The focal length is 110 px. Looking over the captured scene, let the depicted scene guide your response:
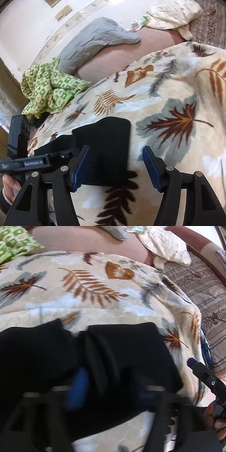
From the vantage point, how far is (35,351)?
0.320ft

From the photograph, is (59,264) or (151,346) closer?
(151,346)

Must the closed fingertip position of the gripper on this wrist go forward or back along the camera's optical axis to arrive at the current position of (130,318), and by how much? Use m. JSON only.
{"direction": "forward", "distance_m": 0.078}

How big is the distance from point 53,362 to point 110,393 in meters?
0.073

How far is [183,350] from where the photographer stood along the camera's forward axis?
0.795 ft

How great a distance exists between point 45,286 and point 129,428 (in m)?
0.296

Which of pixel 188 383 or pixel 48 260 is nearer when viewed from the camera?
pixel 188 383

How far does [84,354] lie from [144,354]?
8.5cm

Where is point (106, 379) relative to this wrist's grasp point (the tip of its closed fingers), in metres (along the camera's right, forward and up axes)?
(-0.001, -0.016, -0.010)

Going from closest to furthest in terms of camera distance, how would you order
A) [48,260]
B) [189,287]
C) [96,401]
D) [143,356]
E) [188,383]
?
[96,401] < [143,356] < [188,383] < [48,260] < [189,287]

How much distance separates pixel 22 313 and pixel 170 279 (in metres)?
0.660

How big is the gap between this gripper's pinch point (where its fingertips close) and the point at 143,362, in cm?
4.9

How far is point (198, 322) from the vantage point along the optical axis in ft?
0.932

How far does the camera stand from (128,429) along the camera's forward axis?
10.8 centimetres

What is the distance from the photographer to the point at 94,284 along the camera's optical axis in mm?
228

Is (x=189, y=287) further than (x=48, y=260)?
Yes

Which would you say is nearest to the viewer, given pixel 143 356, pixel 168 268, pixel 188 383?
pixel 143 356

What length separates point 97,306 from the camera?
0.198m

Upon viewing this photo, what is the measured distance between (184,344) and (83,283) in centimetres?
30.9

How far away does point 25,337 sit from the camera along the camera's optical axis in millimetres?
99

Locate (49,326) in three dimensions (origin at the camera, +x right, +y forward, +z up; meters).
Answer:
(-0.083, 0.123, 0.017)

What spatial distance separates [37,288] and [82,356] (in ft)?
0.585

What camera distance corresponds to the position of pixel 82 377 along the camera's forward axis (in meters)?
0.094

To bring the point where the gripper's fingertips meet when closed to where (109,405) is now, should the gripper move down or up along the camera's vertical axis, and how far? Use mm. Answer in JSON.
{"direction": "down", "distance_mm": 38}

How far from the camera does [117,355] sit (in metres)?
0.132

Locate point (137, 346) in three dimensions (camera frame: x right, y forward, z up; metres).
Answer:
(0.036, 0.152, -0.011)

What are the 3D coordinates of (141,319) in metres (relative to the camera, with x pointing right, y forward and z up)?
(0.062, 0.225, 0.041)
